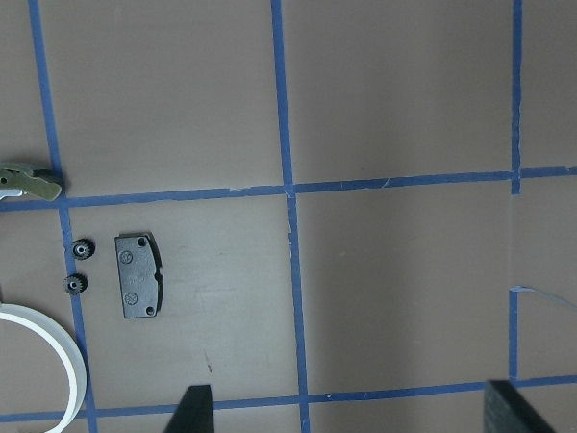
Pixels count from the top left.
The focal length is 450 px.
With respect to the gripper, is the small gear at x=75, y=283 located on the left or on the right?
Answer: left
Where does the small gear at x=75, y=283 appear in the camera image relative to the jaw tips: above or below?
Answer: above
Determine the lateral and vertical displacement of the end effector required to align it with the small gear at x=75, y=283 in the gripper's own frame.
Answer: 26.4 cm to the left, then 3.2 cm down
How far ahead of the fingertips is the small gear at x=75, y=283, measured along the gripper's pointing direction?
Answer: 30.9 cm
